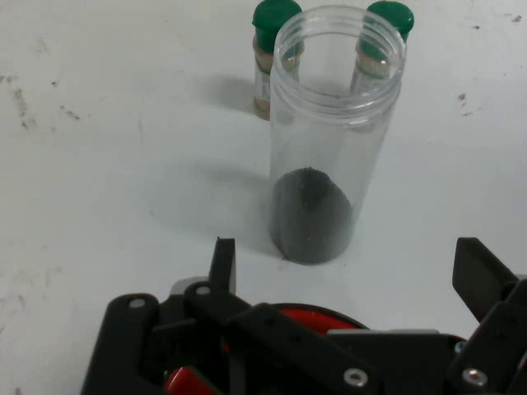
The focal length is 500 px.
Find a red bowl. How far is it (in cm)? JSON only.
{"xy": [321, 318], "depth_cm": 28.7}
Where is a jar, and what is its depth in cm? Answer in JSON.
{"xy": [338, 140], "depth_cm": 24.8}
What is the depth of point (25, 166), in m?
0.413
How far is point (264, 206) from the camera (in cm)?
39.5
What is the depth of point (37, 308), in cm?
35.0
